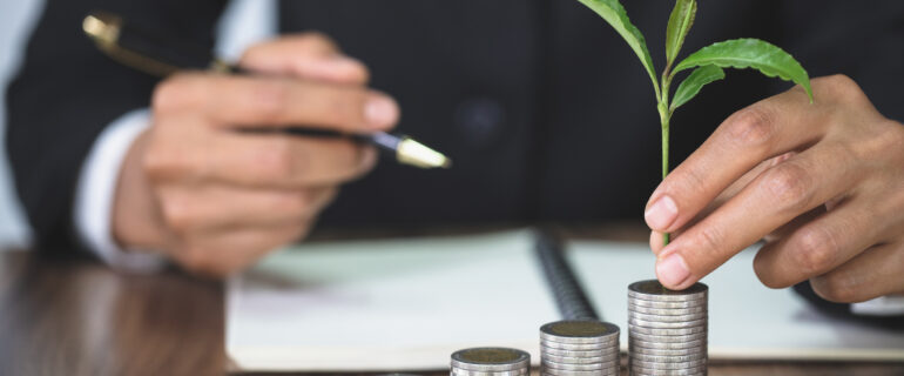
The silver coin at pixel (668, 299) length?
2.6 cm
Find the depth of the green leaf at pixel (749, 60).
43.9 cm
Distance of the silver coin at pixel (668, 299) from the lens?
45.7 cm
